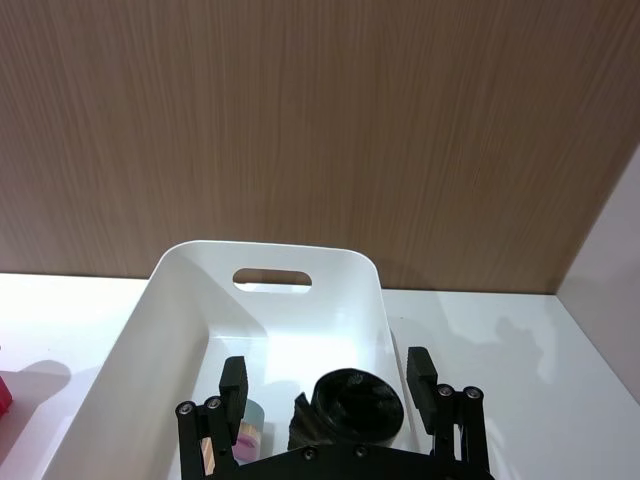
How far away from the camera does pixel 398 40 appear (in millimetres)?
344

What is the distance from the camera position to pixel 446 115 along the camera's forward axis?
0.382m

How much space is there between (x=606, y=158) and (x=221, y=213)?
0.416 m

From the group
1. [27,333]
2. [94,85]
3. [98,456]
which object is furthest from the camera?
[27,333]

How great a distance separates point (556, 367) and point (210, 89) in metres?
0.460

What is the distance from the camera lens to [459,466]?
0.372 feet

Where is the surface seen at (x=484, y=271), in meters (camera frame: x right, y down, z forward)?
(0.210, 0.039, 0.497)

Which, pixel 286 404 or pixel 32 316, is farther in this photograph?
pixel 32 316

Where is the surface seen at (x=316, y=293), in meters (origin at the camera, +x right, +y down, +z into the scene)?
(-0.002, 0.055, 0.406)

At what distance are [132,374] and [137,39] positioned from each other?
282 mm

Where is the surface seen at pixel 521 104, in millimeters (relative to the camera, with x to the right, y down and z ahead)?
(195, -131, 376)

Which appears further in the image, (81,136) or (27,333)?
(27,333)

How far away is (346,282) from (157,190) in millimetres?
228

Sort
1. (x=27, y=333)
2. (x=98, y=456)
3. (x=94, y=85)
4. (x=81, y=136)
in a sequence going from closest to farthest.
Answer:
(x=98, y=456), (x=94, y=85), (x=81, y=136), (x=27, y=333)

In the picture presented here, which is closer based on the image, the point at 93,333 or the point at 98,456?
the point at 98,456

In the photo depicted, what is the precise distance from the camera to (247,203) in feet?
1.440

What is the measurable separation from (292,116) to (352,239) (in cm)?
16.1

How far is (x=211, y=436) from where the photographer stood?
0.417 feet

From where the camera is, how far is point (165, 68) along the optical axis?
1.170 ft

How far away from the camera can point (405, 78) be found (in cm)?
36.2

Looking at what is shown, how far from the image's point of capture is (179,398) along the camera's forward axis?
357mm

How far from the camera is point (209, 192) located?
1.412ft

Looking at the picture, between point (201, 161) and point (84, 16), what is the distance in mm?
154
